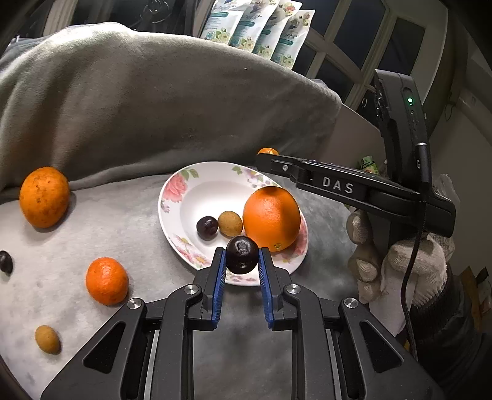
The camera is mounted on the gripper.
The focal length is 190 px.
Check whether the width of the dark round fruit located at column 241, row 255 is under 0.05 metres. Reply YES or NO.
YES
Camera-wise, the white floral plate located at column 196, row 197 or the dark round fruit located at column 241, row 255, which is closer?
The dark round fruit
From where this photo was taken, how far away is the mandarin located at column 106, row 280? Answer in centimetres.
10.8 centimetres
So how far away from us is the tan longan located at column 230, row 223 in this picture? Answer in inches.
7.9 inches
